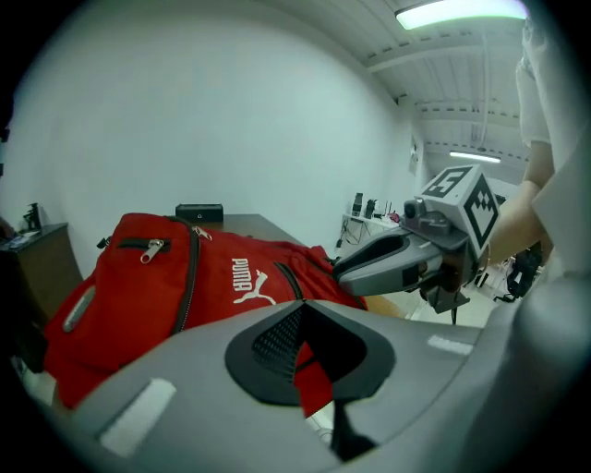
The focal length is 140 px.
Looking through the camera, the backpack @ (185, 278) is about 12.4 centimeters away.
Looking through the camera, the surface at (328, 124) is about 105.8 centimeters away.
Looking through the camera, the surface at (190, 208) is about 60.6 centimeters away.
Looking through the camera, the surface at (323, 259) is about 35.8 centimeters away.
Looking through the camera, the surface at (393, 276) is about 11.0 centimeters away.
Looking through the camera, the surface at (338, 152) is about 123.1 centimeters away.
